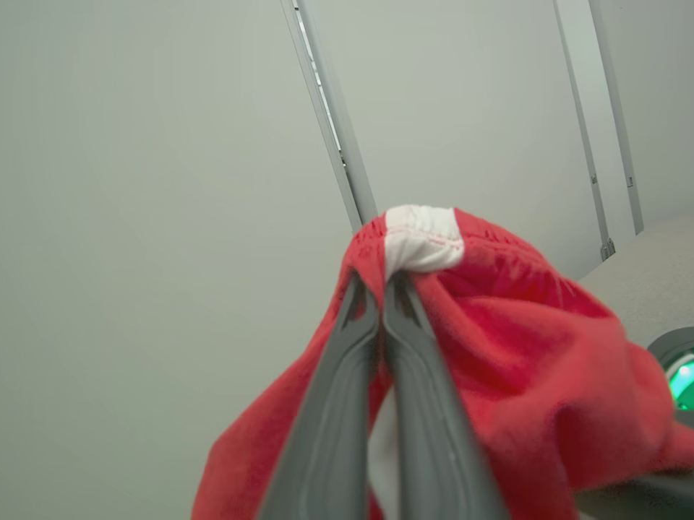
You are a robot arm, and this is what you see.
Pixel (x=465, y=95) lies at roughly 922mm from the camera.
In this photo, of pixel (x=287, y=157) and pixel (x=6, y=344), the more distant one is pixel (x=287, y=157).
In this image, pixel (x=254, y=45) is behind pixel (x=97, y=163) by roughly 108mm.
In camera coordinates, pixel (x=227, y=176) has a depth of 636mm.
